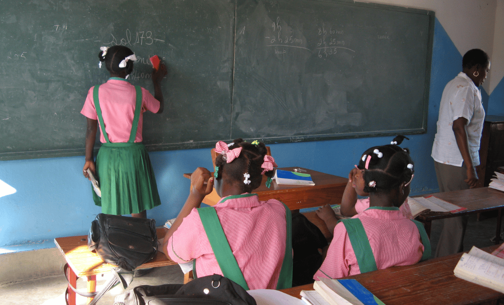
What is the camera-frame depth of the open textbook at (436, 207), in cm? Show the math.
Edges: (412, 214), (466, 208)
True size parallel to the image plane: about 30.7 cm
Size in pixels = sqrt((466 - 412)^2 + (214 - 208)^2) = 54 px
Focal length: about 400 px
Depth = focal length * true size / size in pixels = 400 * 30.7 / 54 = 227.4 cm
